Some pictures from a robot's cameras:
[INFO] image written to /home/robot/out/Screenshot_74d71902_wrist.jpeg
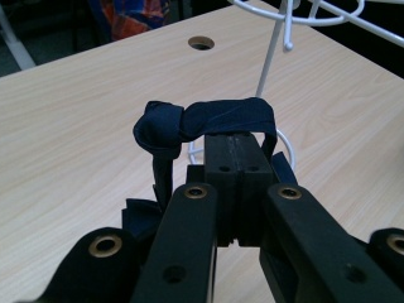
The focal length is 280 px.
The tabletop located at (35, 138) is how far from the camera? approx. 13.7in
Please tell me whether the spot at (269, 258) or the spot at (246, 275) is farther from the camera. the spot at (246, 275)
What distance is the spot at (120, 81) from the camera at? approx. 17.0in
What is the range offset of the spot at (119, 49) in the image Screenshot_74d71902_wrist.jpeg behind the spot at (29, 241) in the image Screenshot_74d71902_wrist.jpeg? approx. 8.4in
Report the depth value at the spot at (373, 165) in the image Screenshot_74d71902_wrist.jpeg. approx. 14.4in
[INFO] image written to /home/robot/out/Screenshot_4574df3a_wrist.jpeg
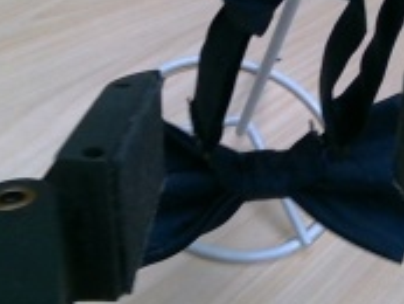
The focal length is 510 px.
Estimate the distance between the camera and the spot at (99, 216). approx. 3.1in
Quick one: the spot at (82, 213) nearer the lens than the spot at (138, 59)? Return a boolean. true
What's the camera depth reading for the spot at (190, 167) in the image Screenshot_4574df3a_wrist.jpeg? approx. 6.8in
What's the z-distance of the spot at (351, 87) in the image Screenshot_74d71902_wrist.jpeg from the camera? approx. 18.6in
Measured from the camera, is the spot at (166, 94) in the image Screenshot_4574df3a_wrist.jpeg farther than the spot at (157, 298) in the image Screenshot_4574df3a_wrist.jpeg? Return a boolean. true
